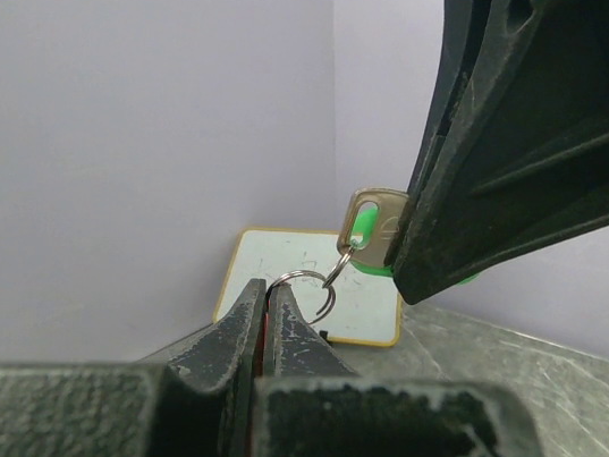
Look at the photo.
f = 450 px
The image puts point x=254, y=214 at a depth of 829mm.
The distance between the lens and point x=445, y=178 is 122mm.
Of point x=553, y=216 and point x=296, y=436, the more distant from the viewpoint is point x=553, y=216.
